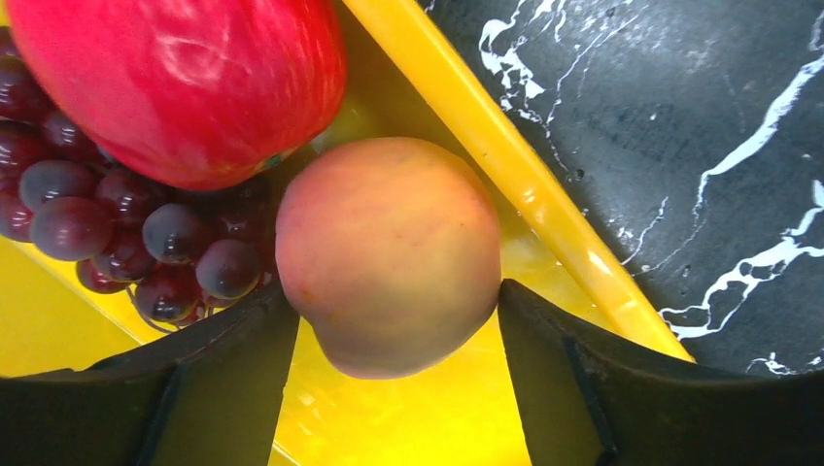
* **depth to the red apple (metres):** 0.088
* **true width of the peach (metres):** 0.066
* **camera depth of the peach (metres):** 0.111
